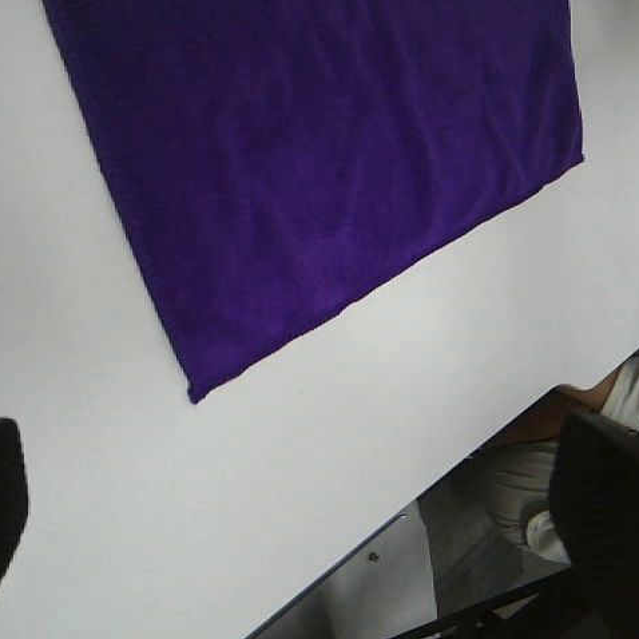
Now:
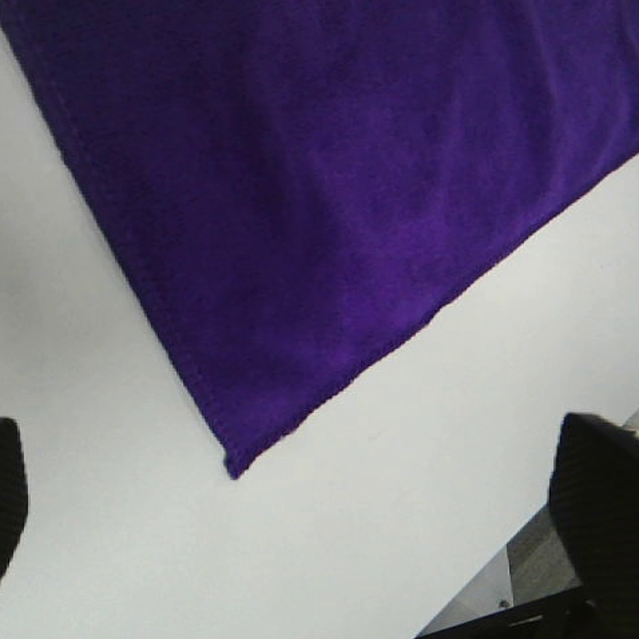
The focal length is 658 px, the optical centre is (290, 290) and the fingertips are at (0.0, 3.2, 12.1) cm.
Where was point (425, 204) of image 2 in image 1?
[337, 227]
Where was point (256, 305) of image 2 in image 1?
[215, 280]
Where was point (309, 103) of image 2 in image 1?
[257, 150]
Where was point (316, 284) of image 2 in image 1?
[257, 271]
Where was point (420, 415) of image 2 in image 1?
[334, 383]
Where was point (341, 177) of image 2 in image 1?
[277, 201]
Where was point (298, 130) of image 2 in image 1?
[249, 166]
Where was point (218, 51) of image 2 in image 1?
[198, 112]
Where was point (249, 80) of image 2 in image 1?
[218, 132]
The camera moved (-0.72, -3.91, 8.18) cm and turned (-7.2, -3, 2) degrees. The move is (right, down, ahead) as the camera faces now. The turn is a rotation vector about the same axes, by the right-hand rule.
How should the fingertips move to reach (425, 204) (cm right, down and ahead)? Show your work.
Same point in image 1: (337, 227)
Lens distortion: small
Without the rotation = (337, 227) rotated by (7.2, 3, -2) degrees = (369, 139)
Parallax in y = 139 - 204 = -65 px
Pixels from centre = 139 - 290 = -151 px
Depth = (focal length * move down - pixels from centre * move ahead) / parallax = (658 * (-3.91) - (-151) * 8.18) / (-65) = (-2572.78 - (-1235.18)) / (-65) = -1337.6 / (-65) = 20.6 cm
Right of the camera = (x - centre x) * depth / focal length = (425 - 290) * 20.6 / 658 = 4.2 cm
Down from the camera = (y - centre y) * depth / focal length = (204 - 290) * 20.6 / 658 = -2.7 cm
From the fingertips = (right, down, depth) - fingertips = (4.2, -2.7, 20.6) - (0.0, 3.2, 12.1) = (4.2, -5.9, 8.5) cm
Between the fingers? no
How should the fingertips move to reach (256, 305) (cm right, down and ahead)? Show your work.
Same point in image 1: (215, 280)
Lens distortion: small
Without the rotation = (215, 280) rotated by (7.2, 3, -2) degrees = (247, 199)
Parallax in y = 199 - 305 = -106 px
Pixels from centre = 199 - 290 = -91 px
Depth = (focal length * move down - pixels from centre * move ahead) / parallax = (658 * (-3.91) - (-91) * 8.18) / (-106) = (-2572.78 - (-744.38)) / (-106) = -1828.4 / (-106) = 17.2 cm
Right of the camera = (x - centre x) * depth / focal length = (256 - 290) * 17.2 / 658 = -0.9 cm
Down from the camera = (y - centre y) * depth / focal length = (305 - 290) * 17.2 / 658 = 0.4 cm
From the fingertips = (right, down, depth) - fingertips = (-0.9, 0.4, 17.2) - (0.0, 3.2, 12.1) = (-0.9, -2.8, 5.1) cm
Between the fingers? no
